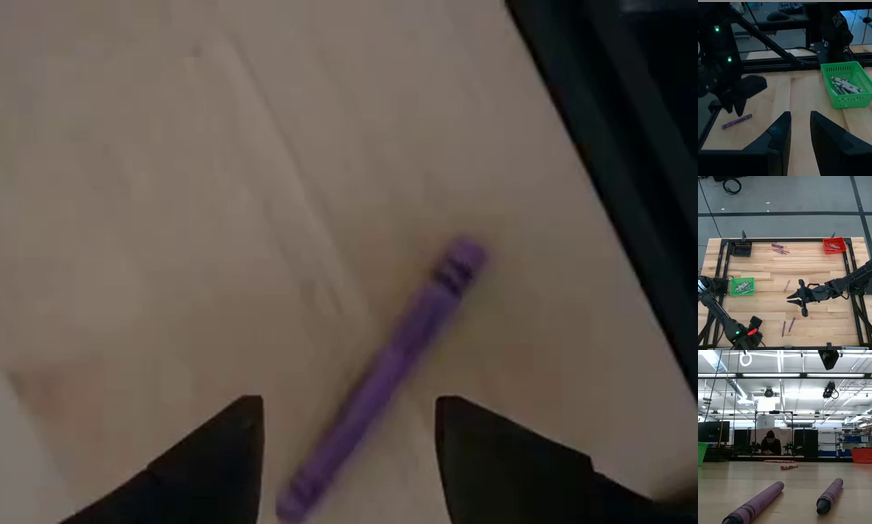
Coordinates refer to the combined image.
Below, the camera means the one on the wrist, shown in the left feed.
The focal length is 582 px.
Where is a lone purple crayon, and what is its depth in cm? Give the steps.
Location: (382, 380)
Edges: (286, 523), (476, 243)
Apparent size = √((476 - 286)² + (523 - 243)²) = 338 px
Real size ≈ 8.4 cm
Depth = focal length × real size / apparent size = 582 × 8.4 / 338 = 14.5 cm
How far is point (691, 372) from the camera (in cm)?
13.2
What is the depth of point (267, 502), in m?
0.149
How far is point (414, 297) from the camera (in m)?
0.138
